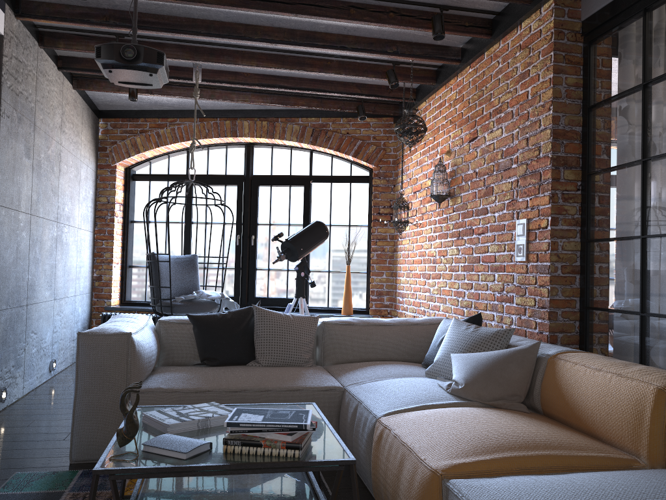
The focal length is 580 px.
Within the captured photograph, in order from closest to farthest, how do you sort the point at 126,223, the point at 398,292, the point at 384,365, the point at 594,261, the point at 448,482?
the point at 448,482, the point at 594,261, the point at 384,365, the point at 398,292, the point at 126,223

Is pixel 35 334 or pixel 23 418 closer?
pixel 23 418

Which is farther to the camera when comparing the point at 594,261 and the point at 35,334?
the point at 35,334

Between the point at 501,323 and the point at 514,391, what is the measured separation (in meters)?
1.22

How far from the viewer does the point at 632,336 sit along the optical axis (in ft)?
9.40

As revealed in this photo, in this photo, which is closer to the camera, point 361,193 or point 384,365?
point 384,365

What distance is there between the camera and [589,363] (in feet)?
7.85

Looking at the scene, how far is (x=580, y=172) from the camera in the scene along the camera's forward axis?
10.8 feet

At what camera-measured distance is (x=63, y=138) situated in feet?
16.7

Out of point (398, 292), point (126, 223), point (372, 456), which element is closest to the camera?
point (372, 456)

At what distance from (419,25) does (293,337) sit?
2199mm

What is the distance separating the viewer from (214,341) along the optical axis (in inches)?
137

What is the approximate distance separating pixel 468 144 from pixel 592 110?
1.20 meters

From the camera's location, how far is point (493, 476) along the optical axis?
1864 mm

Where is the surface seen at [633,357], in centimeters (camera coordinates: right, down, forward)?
(149, 51, 285)

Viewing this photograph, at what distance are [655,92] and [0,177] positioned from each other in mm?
3779

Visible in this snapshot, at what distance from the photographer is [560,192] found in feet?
10.7

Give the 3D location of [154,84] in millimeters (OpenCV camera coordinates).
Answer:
(-1173, -1107, 3788)

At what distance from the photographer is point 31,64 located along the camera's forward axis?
4.18 metres

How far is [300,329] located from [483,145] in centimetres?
185

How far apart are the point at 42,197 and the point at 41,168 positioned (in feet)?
0.75

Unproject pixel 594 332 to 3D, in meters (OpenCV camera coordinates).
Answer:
(1.43, 0.43, 3.15)

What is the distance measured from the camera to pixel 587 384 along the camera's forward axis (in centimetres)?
230
